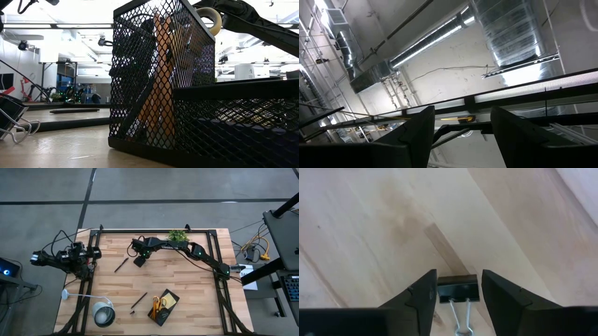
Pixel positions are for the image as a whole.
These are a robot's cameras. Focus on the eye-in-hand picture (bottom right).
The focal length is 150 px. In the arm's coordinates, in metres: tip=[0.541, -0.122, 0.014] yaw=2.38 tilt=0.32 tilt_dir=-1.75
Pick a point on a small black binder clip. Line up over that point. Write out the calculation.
Small black binder clip: pixel (458, 289)
Where the gripper would land: (463, 273)
Gap right in the image ~ -0.003 m
Gap up in the image ~ -0.010 m
Image right, in the arm's axes = (cos(yaw), sin(yaw)) = (cos(2.38), sin(2.38)) = (-0.724, 0.690)
Image up, in the arm's axes = (-sin(yaw), cos(yaw)) = (-0.690, -0.724)
Move = gap right * image right + gap up * image up = -0.003 * (-0.724, 0.690) + (-0.010) * (-0.690, -0.724) = (0.009, 0.005) m
New position = tip + move = (0.541, -0.122) + (0.009, 0.005) = (0.550, -0.117) m
Distance to move = sqrt(0.009**2 + 0.005**2) = 0.010 m
Lined up before moving (within 0.02 m)? 0.010 < 0.02, so yes
